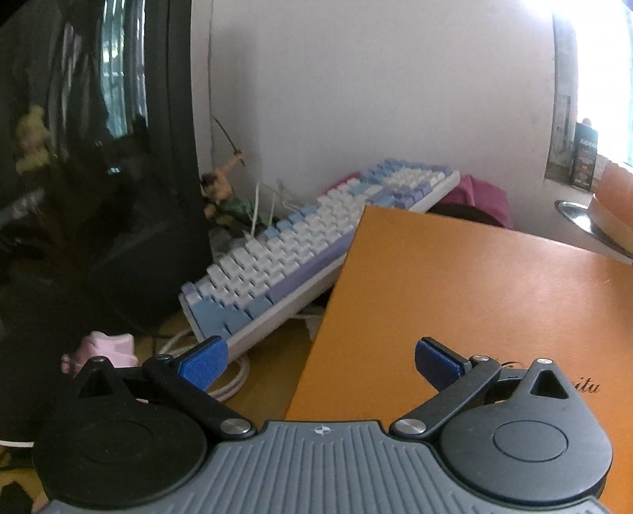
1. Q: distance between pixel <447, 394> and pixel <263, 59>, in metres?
0.588 m
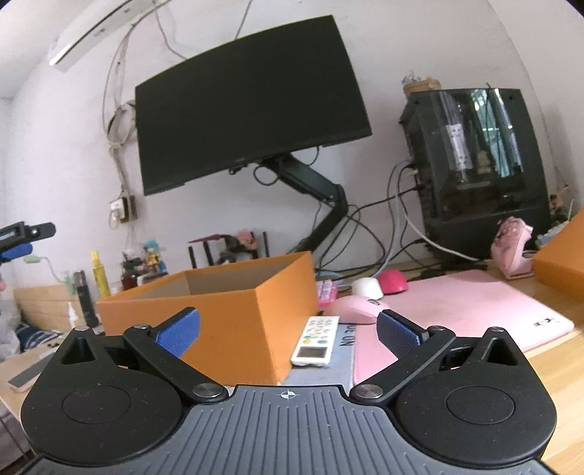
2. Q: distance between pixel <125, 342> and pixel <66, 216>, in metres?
1.566 m
